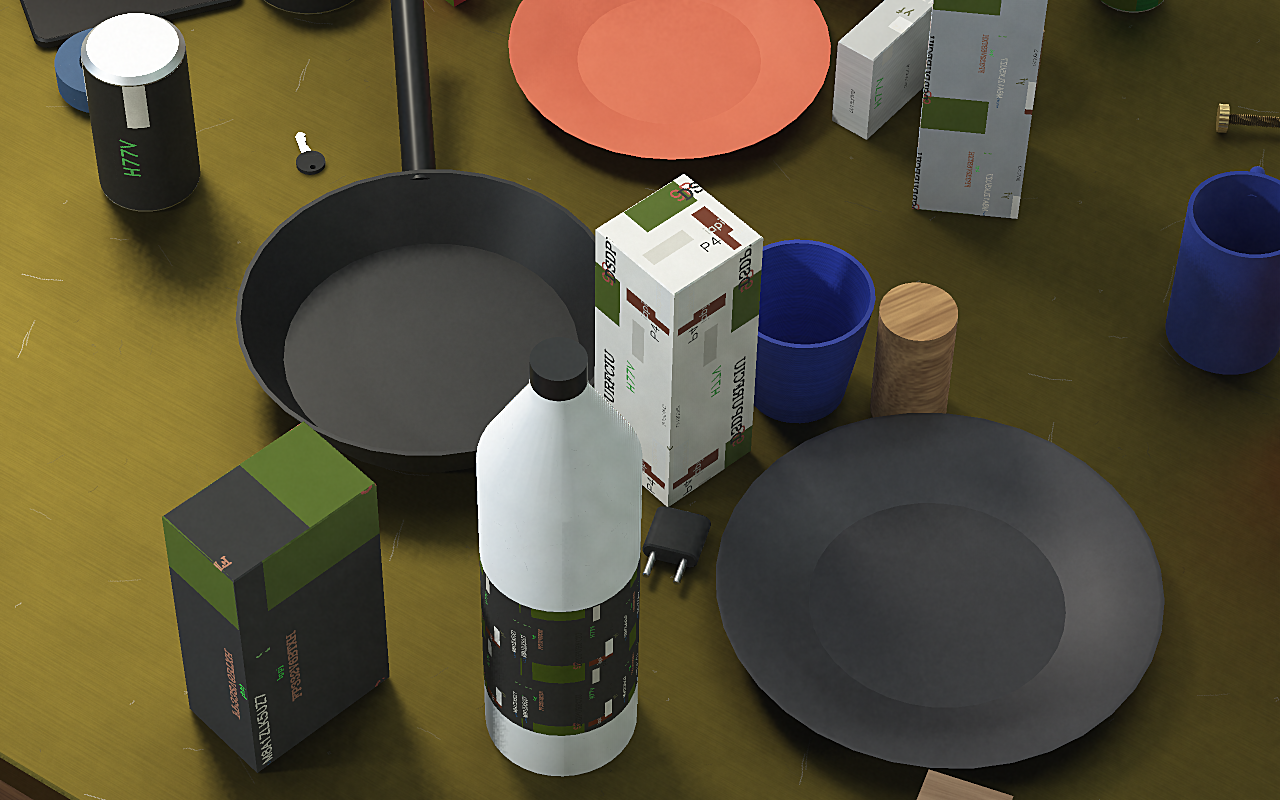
Looking through the camera, the pan at (x=414, y=295) is about 2.2 m away.
The depth of the mug at (x=1228, y=275) is 2.1 m.
The straight-line distance between the mug at (x=1228, y=275) and the spot at (x=906, y=685) is 0.3 m.
Looking through the camera, the cup at (x=815, y=315) is about 2.2 m away.
The distance of the cup at (x=815, y=315) from the key at (x=308, y=157) is about 0.4 m.
Taking depth into account, the spot at (x=1221, y=535) and the pan at (x=414, y=295) are 0.5 m apart.
As far as I can tell, the key at (x=308, y=157) is 2.3 m from the camera.
The spot at (x=897, y=525) has a depth from the camera of 2.1 m.
